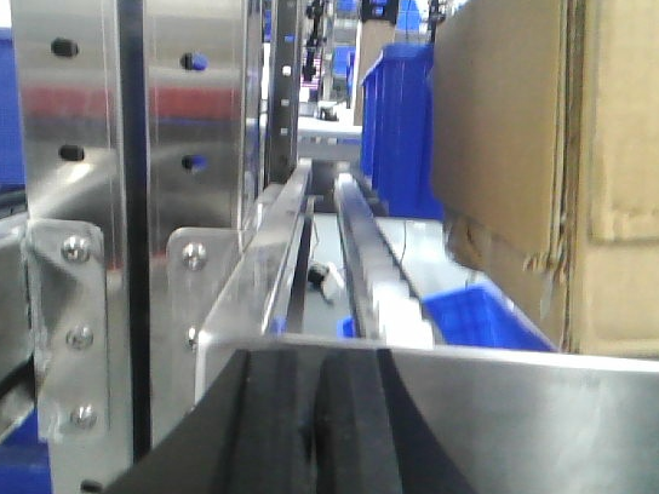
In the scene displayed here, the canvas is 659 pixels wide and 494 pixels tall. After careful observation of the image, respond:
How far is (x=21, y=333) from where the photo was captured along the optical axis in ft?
1.01

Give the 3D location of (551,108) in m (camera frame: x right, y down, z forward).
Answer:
(0.092, -0.058, 0.252)

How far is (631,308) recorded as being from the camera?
9.82 inches

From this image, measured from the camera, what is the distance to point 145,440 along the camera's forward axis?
354 millimetres

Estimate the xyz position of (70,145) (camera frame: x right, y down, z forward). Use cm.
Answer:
(-12.3, -4.8, 28.0)

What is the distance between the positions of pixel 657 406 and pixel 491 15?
26.2cm

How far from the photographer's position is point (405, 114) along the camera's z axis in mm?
630

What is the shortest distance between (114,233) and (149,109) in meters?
0.06

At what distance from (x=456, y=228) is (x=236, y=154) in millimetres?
216

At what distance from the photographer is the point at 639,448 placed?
147 millimetres

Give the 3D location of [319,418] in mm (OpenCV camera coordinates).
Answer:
(-2, 24, 87)

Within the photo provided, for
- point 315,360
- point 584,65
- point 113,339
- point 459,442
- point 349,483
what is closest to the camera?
point 349,483

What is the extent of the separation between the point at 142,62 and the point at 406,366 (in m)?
0.20

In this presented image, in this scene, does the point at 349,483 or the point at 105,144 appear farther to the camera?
the point at 105,144

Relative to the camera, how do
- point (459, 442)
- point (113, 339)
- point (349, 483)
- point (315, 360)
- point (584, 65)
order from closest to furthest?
point (349, 483) → point (315, 360) → point (459, 442) → point (584, 65) → point (113, 339)

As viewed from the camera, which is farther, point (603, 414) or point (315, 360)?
point (603, 414)

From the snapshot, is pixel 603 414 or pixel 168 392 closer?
pixel 603 414

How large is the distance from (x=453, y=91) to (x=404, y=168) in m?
0.18

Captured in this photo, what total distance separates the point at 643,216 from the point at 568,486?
12.8 centimetres

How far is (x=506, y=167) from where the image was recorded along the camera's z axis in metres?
0.32

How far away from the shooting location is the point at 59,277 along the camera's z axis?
11.96 inches

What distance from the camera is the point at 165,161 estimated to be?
11.15 inches

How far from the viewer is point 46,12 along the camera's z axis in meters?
0.26
